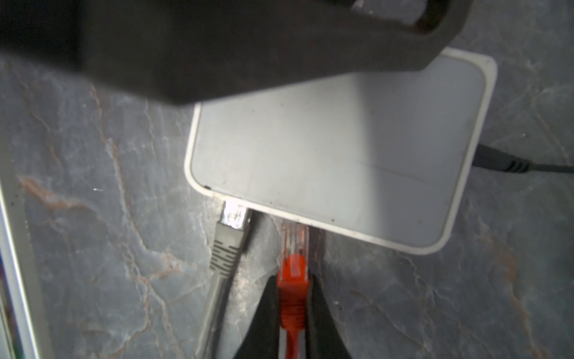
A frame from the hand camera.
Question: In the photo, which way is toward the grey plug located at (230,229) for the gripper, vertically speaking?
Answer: up

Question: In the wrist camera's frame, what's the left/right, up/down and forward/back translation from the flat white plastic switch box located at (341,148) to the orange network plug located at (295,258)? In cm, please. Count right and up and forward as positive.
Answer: -1.7, -4.3, +1.1

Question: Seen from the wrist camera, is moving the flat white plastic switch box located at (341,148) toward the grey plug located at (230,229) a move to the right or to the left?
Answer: left

